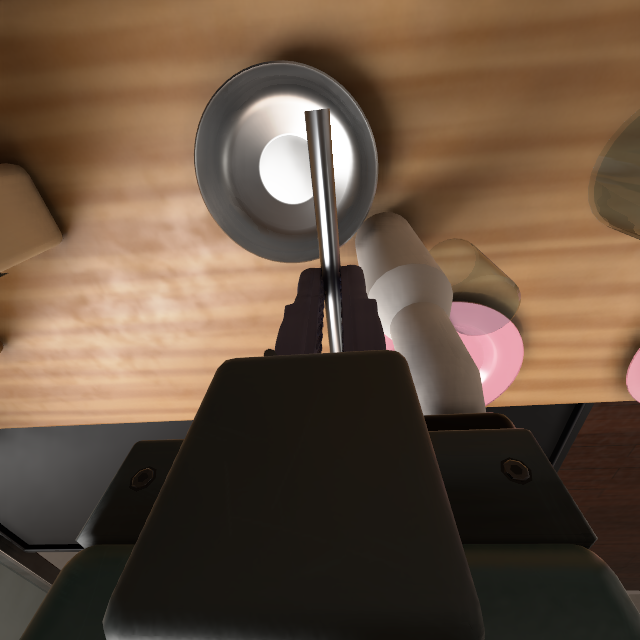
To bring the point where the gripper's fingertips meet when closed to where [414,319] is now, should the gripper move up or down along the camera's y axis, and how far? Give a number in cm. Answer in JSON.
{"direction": "down", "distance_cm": 2.0}

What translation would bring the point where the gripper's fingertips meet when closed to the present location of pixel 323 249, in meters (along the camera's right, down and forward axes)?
(-0.005, -0.013, -0.019)

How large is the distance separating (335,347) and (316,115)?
0.11m

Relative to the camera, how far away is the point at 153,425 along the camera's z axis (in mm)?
587

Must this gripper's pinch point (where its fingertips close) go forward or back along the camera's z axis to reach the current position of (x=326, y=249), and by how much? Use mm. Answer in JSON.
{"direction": "back", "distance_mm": 19}

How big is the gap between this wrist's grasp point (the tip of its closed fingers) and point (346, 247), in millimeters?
179

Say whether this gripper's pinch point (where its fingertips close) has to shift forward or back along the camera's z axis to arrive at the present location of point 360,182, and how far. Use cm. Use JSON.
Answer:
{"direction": "forward", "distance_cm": 11.2}

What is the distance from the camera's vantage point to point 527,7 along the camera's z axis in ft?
0.76

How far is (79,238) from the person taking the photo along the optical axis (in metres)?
0.34

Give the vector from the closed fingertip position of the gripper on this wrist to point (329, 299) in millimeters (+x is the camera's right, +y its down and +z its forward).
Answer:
(-2, 10, -5)

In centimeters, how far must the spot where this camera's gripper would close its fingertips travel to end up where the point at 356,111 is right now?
15.1

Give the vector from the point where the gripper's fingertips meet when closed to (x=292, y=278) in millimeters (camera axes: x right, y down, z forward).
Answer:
(-38, -26, 191)

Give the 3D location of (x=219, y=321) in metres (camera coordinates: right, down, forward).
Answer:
(-0.126, 0.002, 0.393)

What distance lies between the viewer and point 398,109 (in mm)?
268

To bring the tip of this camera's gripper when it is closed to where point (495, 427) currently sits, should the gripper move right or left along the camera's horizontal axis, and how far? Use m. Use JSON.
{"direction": "right", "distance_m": 0.056}

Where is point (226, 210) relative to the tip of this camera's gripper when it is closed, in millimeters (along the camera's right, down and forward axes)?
(-93, -80, 122)

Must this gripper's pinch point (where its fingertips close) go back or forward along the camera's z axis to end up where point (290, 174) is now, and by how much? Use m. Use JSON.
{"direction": "forward", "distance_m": 0.125}

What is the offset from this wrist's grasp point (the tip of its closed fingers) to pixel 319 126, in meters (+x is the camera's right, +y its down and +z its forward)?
(-0.007, -0.054, -0.046)
